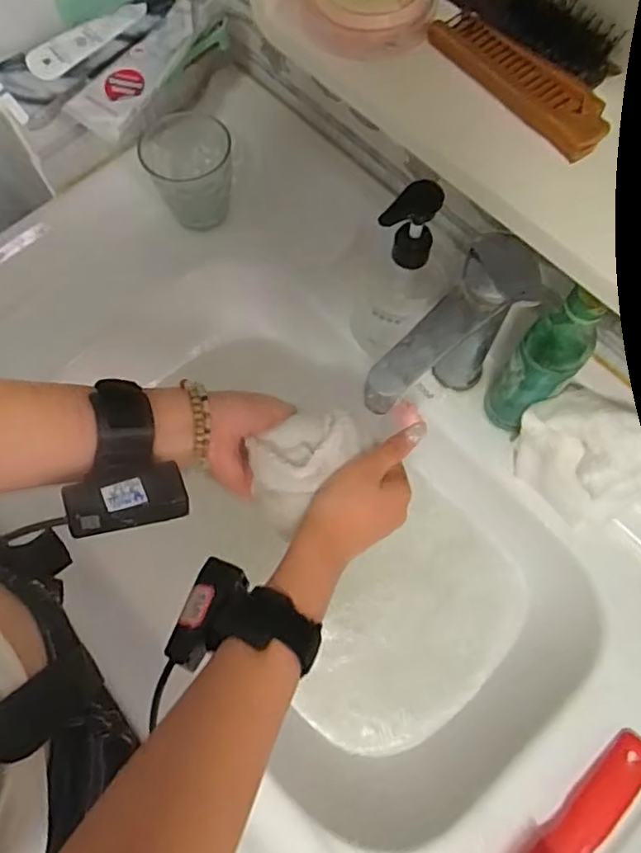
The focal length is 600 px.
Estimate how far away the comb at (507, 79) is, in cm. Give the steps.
Endpoints: (436, 21), (592, 152)
Actual span ≈ 10.8 cm
Span in the image = √((592 - 436)² + (152 - 21)²) = 204 px
Depth = focal length · actual span / span in the image = 600 · 10.8 / 204 = 31.8 cm
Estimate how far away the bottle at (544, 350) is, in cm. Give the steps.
Endpoints: (595, 299), (492, 424)
Actual span ≈ 12.8 cm
Span in the image = √((595 - 492)² + (424 - 299)²) = 162 px
Depth = focal length · actual span / span in the image = 600 · 12.8 / 162 = 47.4 cm
